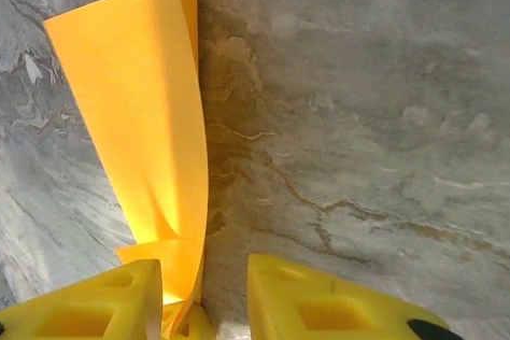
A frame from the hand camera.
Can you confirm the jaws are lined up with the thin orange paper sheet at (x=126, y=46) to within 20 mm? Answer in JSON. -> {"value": false}
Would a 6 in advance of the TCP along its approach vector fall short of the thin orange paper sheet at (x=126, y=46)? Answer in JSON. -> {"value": false}
